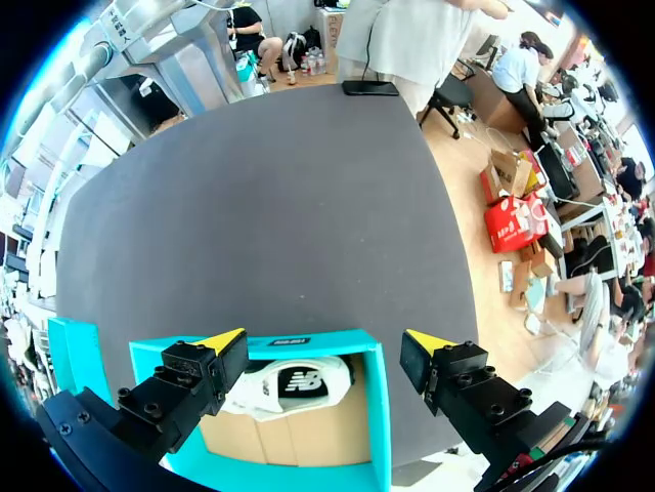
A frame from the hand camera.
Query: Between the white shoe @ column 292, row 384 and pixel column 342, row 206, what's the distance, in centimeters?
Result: 32.0 centimeters
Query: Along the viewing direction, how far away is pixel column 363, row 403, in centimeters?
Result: 30.7 centimeters
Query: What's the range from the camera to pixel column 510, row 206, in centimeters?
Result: 89.3 centimeters
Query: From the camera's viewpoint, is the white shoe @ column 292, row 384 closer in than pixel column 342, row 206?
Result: Yes
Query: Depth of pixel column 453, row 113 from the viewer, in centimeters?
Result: 141.4 centimeters
